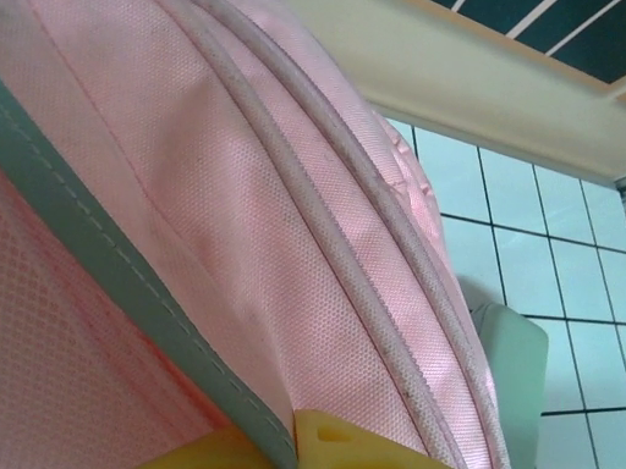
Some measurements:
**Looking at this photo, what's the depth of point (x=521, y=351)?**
Close to 42.9 centimetres.

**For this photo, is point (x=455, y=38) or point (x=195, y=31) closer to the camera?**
That would be point (x=195, y=31).

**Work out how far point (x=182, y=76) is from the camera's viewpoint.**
I'd say 12.0 centimetres.

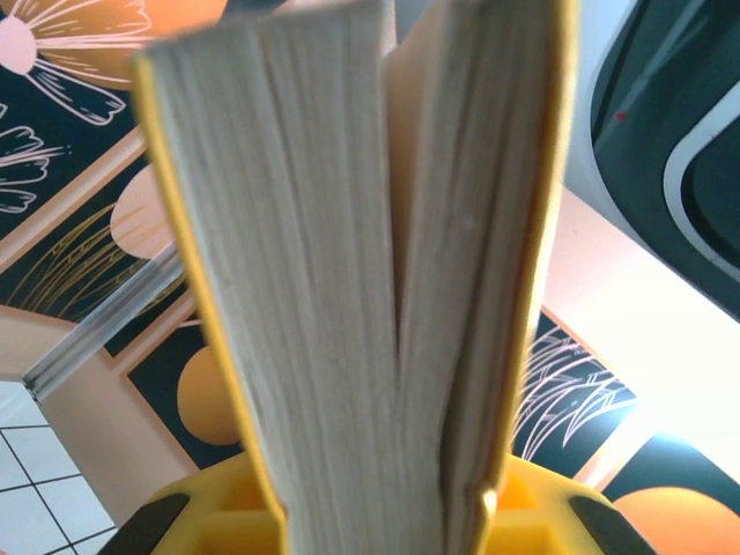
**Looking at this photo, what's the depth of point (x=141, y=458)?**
Close to 78.8 centimetres.

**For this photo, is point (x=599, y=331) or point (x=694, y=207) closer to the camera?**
That would be point (x=599, y=331).

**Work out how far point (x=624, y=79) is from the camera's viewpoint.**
I'd say 220.5 centimetres.

